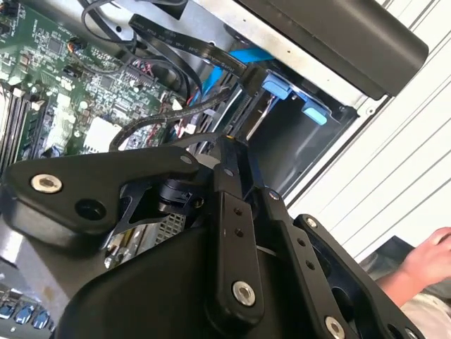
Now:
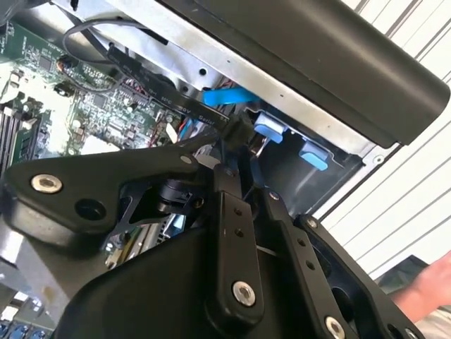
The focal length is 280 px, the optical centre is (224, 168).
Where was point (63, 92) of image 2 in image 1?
[72, 73]
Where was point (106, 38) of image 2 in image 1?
[114, 22]
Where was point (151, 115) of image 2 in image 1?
[155, 96]
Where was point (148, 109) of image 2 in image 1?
[153, 90]
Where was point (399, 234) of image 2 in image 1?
[387, 211]
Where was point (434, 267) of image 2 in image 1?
[419, 249]
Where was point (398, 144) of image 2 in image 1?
[387, 96]
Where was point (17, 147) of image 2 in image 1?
[26, 127]
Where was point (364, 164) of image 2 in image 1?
[358, 116]
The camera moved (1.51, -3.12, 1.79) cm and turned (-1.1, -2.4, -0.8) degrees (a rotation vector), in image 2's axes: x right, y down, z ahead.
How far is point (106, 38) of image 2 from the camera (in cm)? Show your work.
Match in image 1: (114, 22)
Lens distortion: small
With the camera's turn undone = (114, 22) rotated by (1.1, 2.4, 0.8) degrees = (128, 16)
Disparity in x = 128 - 106 = 22 px
Pixels from centre = 128 - 224 = -96 px
Depth = (focal length * move right - pixels from centre * move ahead) / disparity = (280 * 1.51 - (-96) * 1.79) / 22 = (422.8 - (-171.84)) / 22 = 594.64 / 22 = 27.0 cm
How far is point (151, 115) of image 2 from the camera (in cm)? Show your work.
Match in image 1: (155, 96)
Lens distortion: small
With the camera's turn undone = (155, 96) rotated by (1.1, 2.4, 0.8) degrees = (168, 90)
Disparity in y = 90 - 115 = -25 px
Pixels from centre = 90 - 168 = -78 px
Depth = (focal length * move down - pixels from centre * move ahead) / disparity = (280 * (-3.12) - (-78) * 1.79) / (-25) = (-873.6 - (-139.62)) / (-25) = -733.98 / (-25) = 29.4 cm
